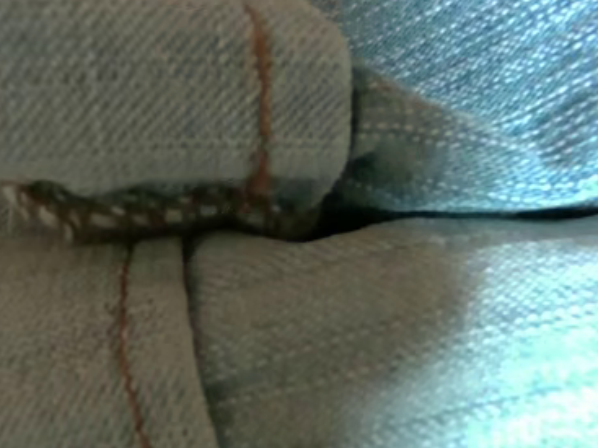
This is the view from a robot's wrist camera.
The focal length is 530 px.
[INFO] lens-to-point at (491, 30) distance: 67 millimetres.
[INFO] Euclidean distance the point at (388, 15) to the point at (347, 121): 14 millimetres.
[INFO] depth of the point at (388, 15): 66 millimetres.
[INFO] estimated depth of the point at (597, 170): 70 millimetres.
